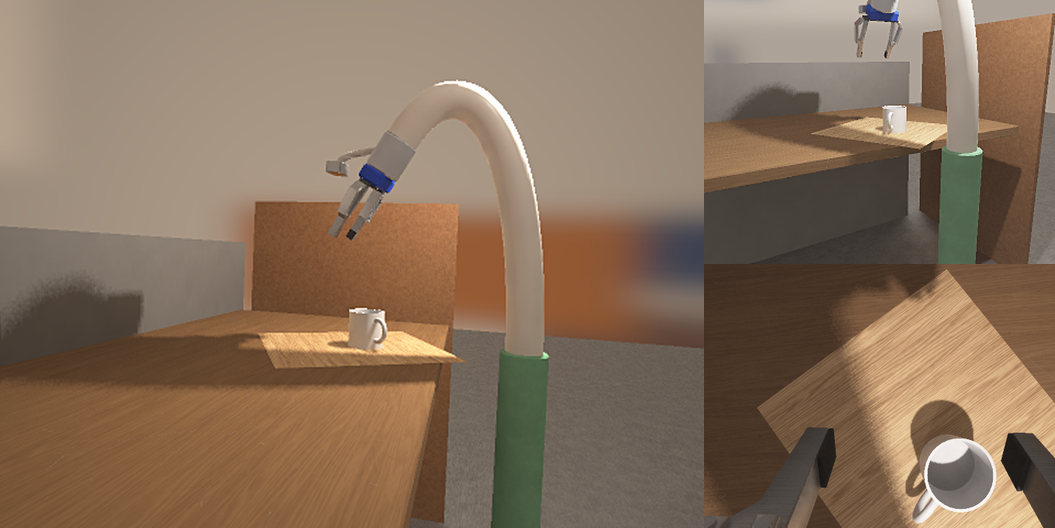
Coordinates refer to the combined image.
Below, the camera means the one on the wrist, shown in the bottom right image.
the spot at pixel (999, 427) range from camera ... 34.1 centimetres.
the spot at pixel (777, 309) z-depth ... 38.1 centimetres.
measured depth of the mug at pixel (954, 476) ... 33.7 centimetres.
the spot at pixel (791, 290) camera depth ... 38.2 centimetres.
viewer distance to the spot at pixel (809, 424) ... 36.3 centimetres.
the spot at pixel (1008, 329) depth ... 35.2 centimetres.
Euclidean the mug at pixel (954, 476)–the spot at pixel (791, 290) ... 33.9 centimetres.
